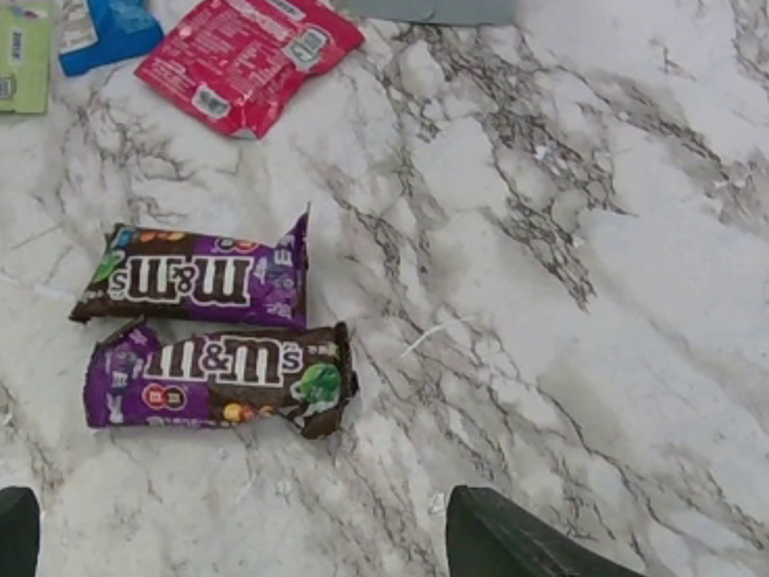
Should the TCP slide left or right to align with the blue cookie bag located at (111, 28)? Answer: Left
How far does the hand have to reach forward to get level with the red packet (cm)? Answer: 37.1 cm
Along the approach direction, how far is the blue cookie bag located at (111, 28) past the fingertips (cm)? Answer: 38.3 cm
